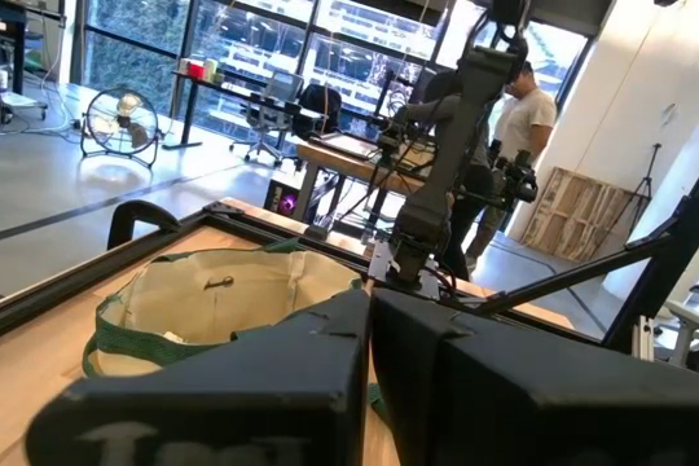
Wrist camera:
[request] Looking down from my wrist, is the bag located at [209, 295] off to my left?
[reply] yes
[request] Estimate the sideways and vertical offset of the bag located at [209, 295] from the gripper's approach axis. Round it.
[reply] Go 12 cm to the left and 11 cm down.
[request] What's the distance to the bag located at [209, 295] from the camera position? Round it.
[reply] That's 36 cm.
